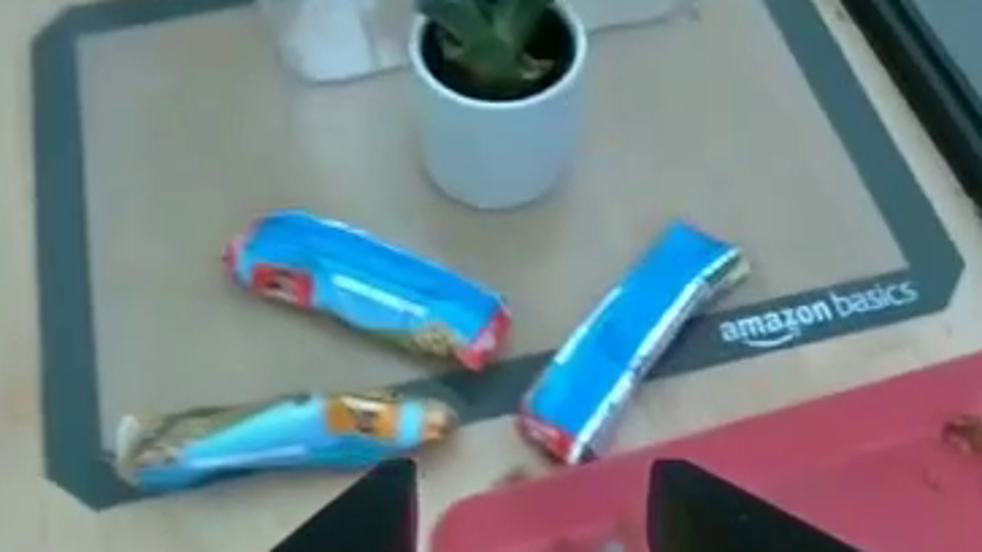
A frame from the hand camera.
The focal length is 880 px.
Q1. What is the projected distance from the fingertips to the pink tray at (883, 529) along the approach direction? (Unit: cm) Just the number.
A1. 20.5

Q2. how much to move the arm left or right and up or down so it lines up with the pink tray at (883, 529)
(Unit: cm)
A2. right by 16.2, down by 13.6

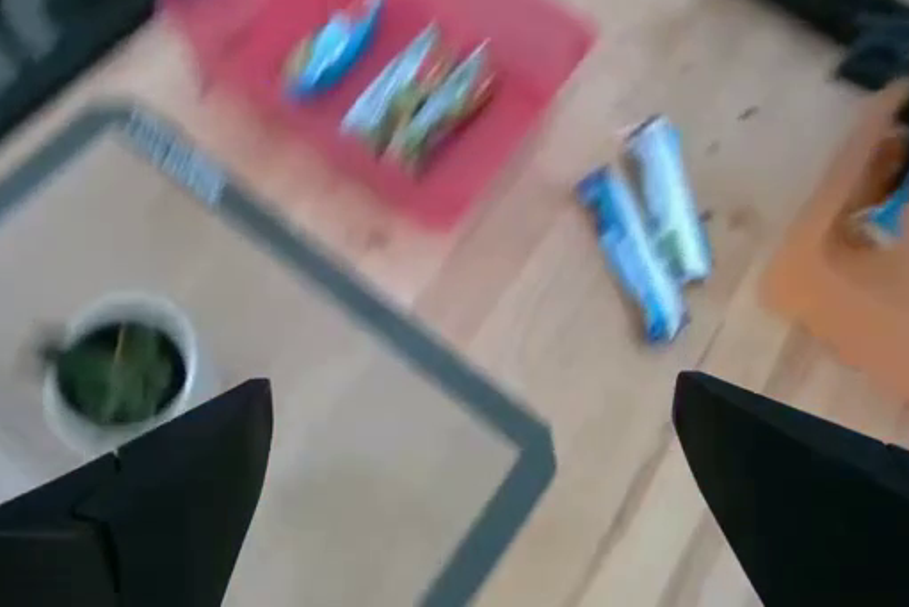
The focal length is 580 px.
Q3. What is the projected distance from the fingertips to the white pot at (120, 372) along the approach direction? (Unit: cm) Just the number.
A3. 15.7

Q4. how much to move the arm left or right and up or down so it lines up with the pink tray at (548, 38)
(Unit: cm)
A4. right by 8.7, up by 8.8

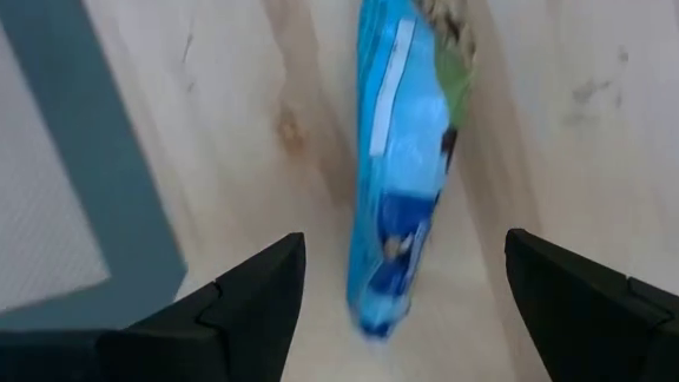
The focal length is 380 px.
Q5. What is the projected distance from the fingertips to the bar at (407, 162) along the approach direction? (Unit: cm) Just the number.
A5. 0.8

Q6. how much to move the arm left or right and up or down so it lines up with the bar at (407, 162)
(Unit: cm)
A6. right by 0.1, up by 2.2

